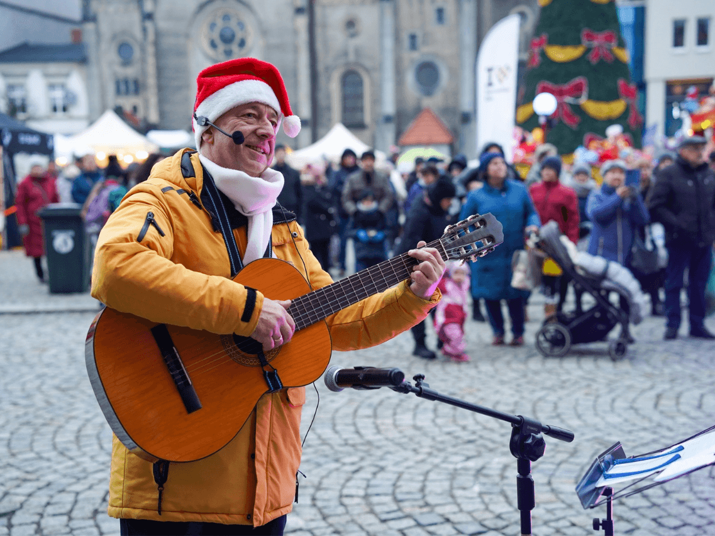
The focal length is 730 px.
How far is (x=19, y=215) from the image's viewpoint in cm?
1299

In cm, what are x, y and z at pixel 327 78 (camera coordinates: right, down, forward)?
(-165, -1058, 4101)

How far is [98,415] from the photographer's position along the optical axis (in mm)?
5603

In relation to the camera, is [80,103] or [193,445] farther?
[80,103]

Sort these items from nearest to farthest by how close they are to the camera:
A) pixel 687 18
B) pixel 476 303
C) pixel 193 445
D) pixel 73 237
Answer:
pixel 193 445 → pixel 476 303 → pixel 73 237 → pixel 687 18

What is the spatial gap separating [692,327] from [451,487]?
500cm

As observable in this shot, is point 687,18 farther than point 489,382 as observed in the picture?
Yes

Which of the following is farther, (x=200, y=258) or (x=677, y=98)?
(x=677, y=98)

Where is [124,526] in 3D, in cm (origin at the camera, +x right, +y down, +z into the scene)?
(-67, 75, 212)

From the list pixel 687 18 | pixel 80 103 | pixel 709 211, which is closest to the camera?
pixel 709 211

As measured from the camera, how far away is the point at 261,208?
2.21m

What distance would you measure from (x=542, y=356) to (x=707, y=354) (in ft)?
5.23

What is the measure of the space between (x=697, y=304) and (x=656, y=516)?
483 centimetres

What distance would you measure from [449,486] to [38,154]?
57.3 ft

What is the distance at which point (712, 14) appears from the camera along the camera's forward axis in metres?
35.7

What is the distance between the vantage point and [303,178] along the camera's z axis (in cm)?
1265

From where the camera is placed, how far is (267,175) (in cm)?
226

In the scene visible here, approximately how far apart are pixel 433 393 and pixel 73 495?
111 inches

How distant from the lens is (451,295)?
24.1 feet

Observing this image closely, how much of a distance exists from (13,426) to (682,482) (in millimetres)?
4523

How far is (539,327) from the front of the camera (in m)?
8.90

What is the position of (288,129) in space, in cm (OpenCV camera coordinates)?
(-24, -49, 261)

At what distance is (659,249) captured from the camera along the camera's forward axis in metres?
9.15
